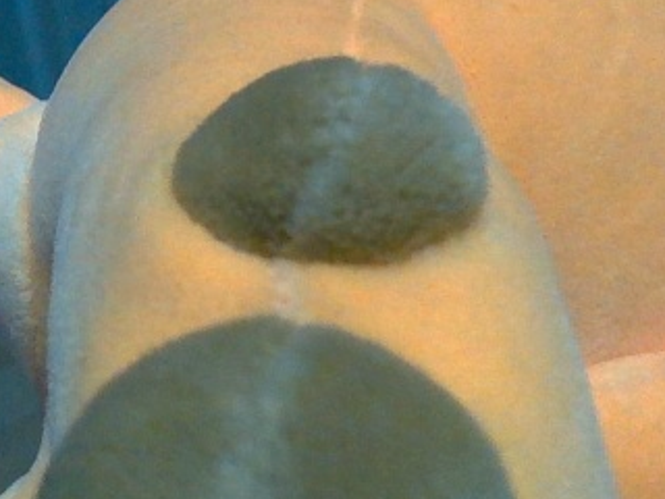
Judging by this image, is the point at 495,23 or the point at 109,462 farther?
the point at 495,23

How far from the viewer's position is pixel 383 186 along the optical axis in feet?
0.225

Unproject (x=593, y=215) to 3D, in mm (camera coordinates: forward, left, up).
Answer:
(114, -34, 5)

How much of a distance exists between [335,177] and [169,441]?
2.5cm

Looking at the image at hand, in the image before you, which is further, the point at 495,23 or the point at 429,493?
the point at 495,23

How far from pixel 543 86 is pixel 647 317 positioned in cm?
3.4

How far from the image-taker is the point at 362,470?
2.53 inches

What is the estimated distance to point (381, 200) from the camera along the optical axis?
69mm

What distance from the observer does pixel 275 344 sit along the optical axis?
0.068 meters

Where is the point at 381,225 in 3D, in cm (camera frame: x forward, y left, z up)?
(6.9, -0.4, 0.2)

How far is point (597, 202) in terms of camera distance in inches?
4.50

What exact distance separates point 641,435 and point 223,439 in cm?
6.0

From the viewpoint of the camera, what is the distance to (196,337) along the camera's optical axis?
7.1cm

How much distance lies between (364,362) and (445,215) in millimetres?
14

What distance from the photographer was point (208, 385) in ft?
0.220

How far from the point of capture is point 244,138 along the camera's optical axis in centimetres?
7.0

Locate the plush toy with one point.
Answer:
(431, 287)
